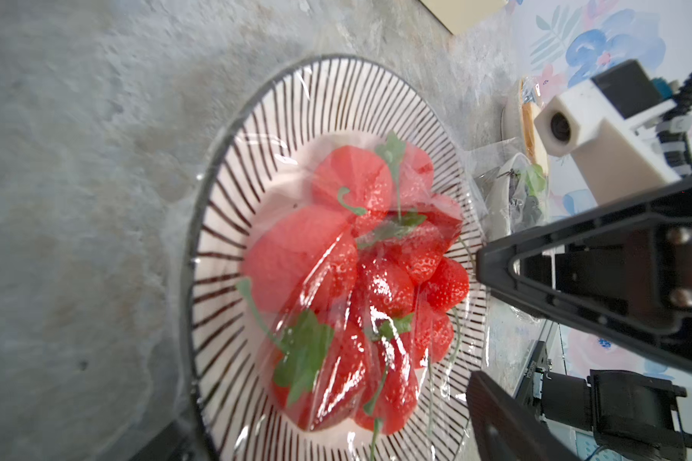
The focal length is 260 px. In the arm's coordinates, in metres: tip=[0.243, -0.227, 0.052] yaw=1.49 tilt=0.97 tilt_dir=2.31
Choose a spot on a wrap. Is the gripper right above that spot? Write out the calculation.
Wrap: pixel (340, 359)
Spot straight below the gripper: (357, 380)
Offset right in the image ≈ -0.009 m
Offset up in the image ≈ 0.008 m
Image right, in the arm's axes = (cos(yaw), sin(yaw)) = (cos(1.49), sin(1.49)) = (0.081, 0.997)
Image up, in the arm's axes = (-sin(yaw), cos(yaw)) = (-0.997, 0.081)
Move = offset right × image right + offset up × image up = -0.009 × (0.081, 0.997) + 0.008 × (-0.997, 0.081) = (-0.009, -0.008) m
New position = tip + move = (0.243, -0.227) + (-0.009, -0.008) = (0.234, -0.235) m
Length of the move = √((-0.009)² + (-0.008)²) = 0.012 m
Lined up (within 0.02 m)? 0.012 < 0.02, so yes
